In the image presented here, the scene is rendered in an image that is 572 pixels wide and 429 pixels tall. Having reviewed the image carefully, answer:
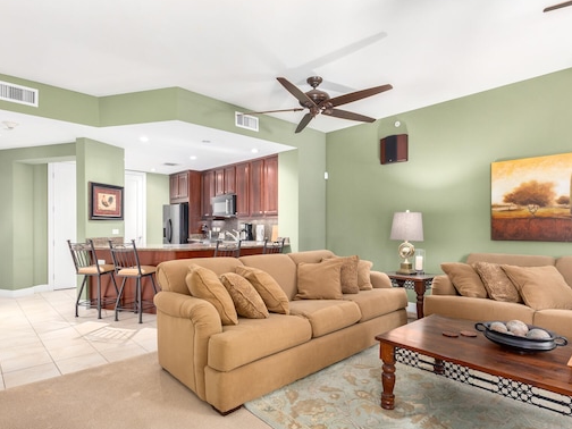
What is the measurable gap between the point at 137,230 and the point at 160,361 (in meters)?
5.82

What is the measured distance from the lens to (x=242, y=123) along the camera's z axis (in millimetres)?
4910

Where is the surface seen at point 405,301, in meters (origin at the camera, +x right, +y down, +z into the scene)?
(1.31, 0.96, 3.85)

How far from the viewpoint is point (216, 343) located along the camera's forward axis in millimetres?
2105

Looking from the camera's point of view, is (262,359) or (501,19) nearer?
(262,359)

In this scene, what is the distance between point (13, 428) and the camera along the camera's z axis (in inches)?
75.6

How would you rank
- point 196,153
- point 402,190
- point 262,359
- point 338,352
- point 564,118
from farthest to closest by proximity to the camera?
point 196,153 → point 402,190 → point 564,118 → point 338,352 → point 262,359

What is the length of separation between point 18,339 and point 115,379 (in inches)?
69.8

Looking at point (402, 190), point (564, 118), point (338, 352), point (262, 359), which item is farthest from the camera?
point (402, 190)

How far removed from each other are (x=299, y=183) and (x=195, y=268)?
3394 millimetres

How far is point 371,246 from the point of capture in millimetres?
5388

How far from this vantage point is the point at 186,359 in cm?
236

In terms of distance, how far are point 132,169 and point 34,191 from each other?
2.01 metres

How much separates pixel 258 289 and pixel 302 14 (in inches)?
87.3

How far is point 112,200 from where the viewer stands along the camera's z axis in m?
5.33

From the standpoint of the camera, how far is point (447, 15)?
2859 millimetres

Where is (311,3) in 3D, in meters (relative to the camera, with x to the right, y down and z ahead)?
(0.19, -1.58, 2.66)

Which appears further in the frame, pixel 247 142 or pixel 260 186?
pixel 260 186

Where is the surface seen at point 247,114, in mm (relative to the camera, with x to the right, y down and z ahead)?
(-501, -1295, 4490)

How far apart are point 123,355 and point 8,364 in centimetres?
93

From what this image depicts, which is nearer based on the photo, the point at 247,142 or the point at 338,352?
the point at 338,352

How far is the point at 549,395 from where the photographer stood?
2388mm

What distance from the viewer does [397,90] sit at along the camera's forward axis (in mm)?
4303
